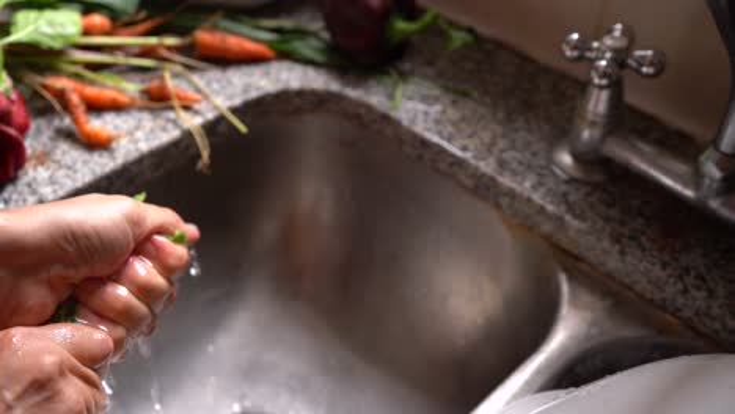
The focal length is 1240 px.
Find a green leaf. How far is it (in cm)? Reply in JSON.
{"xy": [44, 29], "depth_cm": 95.5}
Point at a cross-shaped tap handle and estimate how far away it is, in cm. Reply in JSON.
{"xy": [613, 55], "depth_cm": 86.9}
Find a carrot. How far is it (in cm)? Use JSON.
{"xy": [90, 93], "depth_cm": 97.3}
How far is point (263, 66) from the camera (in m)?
1.05
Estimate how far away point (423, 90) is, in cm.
102.9
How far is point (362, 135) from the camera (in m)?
1.03
